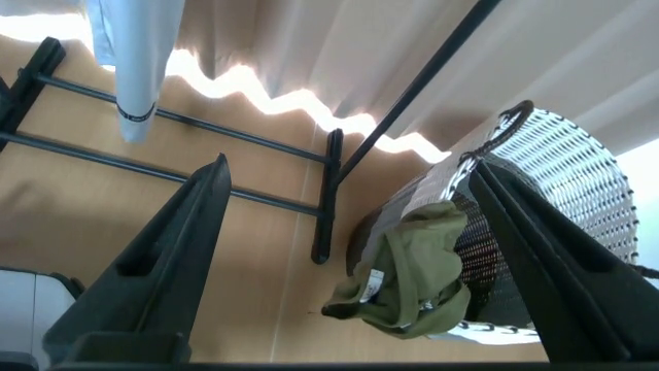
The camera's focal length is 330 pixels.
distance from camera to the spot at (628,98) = 29.5 inches
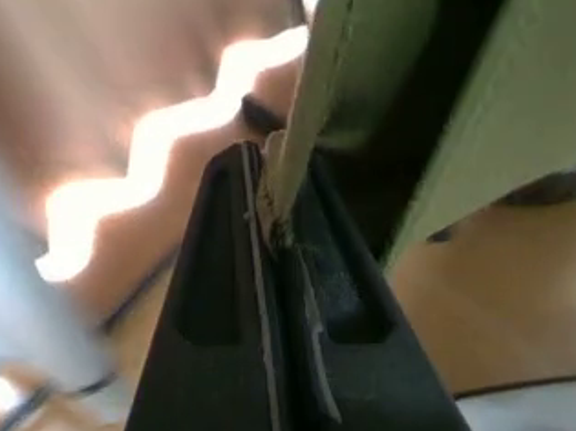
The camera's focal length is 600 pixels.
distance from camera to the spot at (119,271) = 33.2 inches
